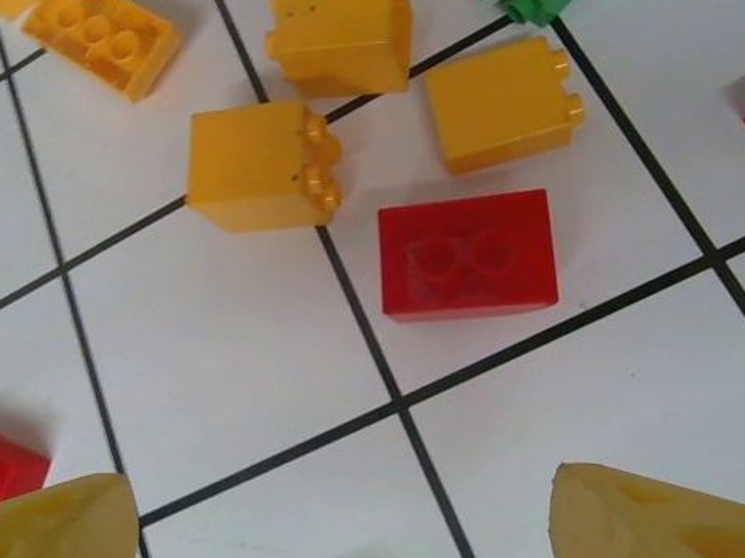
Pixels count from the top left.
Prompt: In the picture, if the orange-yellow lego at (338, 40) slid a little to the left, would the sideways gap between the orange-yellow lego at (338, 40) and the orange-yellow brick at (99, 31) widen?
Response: no

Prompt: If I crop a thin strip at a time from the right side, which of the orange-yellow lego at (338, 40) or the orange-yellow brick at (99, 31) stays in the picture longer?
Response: the orange-yellow brick

